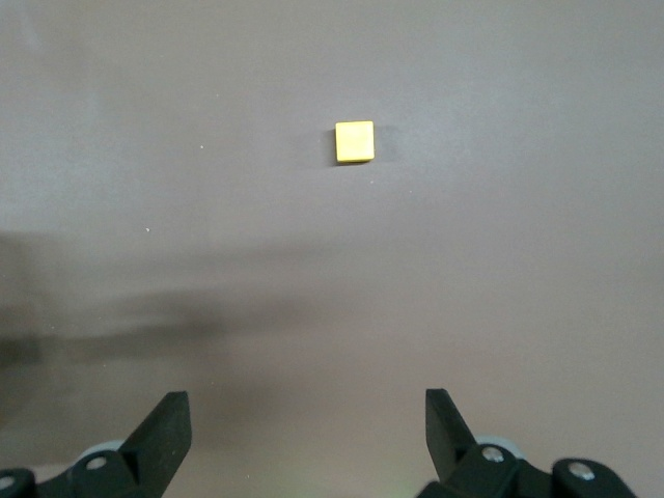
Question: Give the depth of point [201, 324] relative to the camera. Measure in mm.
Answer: 641 mm

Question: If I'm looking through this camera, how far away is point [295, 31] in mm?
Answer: 563 mm

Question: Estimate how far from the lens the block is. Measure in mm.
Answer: 547 mm

